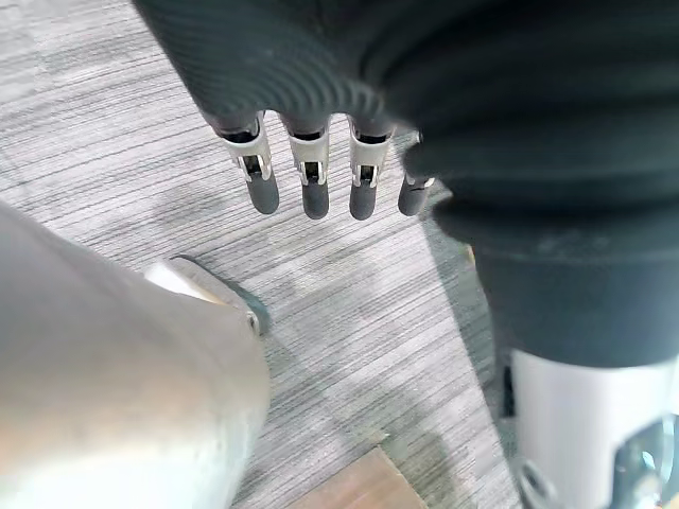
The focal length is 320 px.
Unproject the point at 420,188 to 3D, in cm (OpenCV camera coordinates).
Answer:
(3.1, -3.3, 13.8)

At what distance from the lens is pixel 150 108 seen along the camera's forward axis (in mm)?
479

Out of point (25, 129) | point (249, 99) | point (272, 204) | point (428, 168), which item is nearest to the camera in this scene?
point (428, 168)

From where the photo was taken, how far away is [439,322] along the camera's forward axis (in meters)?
0.621

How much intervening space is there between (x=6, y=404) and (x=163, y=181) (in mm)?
476

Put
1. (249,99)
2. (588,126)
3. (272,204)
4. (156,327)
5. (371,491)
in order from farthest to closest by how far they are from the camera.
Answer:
(371,491) → (272,204) → (156,327) → (249,99) → (588,126)

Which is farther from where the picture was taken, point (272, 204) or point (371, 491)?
point (371, 491)

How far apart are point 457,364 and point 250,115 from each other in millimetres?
635

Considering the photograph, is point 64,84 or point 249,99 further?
point 64,84

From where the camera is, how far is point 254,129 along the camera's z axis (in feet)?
0.394

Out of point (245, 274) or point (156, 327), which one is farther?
point (245, 274)

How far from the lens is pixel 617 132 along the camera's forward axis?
1.55 inches

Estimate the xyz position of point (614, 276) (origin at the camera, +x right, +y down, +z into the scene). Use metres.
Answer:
(0.036, 0.002, 0.044)

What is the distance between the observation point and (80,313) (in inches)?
4.35

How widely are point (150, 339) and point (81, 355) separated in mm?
32

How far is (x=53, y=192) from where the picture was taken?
0.444m

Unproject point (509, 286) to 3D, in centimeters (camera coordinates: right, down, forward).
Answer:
(2.7, 0.4, 5.3)

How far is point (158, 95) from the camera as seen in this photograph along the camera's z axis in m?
0.482

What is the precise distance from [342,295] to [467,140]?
0.519 metres

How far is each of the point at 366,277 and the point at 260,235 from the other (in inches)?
7.77

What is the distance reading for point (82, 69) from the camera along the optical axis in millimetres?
454

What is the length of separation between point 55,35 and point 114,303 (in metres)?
0.563

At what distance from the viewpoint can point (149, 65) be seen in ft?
1.570
